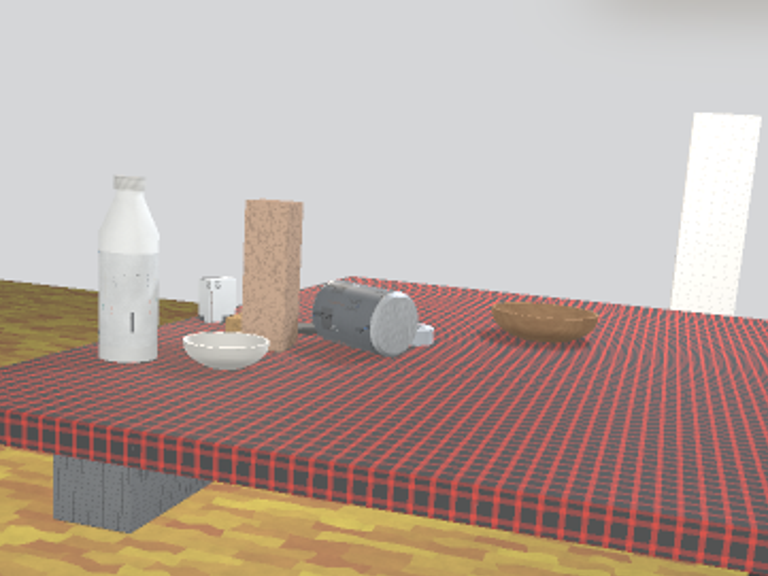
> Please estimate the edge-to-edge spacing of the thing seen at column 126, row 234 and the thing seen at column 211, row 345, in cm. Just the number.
3.3
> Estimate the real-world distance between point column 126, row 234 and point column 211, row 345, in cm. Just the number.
14.2
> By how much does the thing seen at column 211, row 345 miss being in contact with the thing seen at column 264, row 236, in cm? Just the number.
4.6
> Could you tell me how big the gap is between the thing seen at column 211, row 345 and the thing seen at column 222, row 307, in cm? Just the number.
20.0
